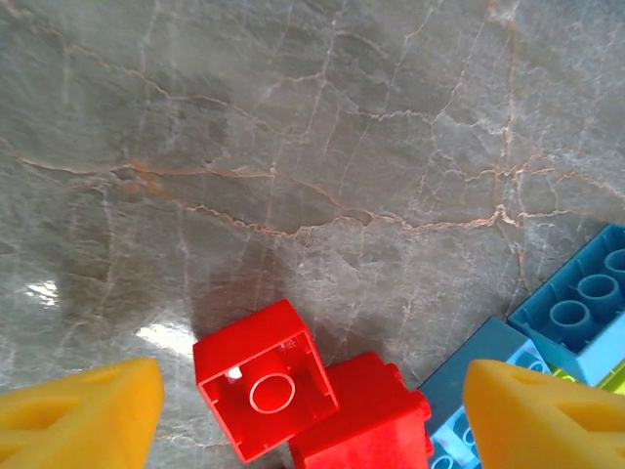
> To guard the red lego at (261, 380) against a sideways collision with the light blue lego at (573, 318), on which side of the red lego at (261, 380) should a bumper go, left or right?
right
> Which side of the red lego at (261, 380), left or right, should a spoon go if it must sit between the red lego at (261, 380) and the light blue lego at (573, 318) in the picture?
right
